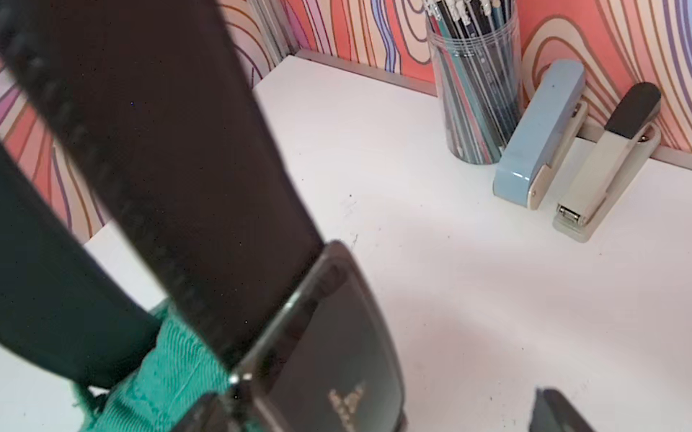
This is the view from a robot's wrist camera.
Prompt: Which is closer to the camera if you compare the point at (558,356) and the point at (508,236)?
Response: point at (558,356)

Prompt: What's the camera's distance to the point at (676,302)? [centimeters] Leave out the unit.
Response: 37

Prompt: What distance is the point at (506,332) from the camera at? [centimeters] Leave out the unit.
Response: 40

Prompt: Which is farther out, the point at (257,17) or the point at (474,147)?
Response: point at (257,17)

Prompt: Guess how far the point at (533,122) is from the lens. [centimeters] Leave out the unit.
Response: 45

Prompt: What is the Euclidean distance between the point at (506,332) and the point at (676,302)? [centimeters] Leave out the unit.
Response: 13

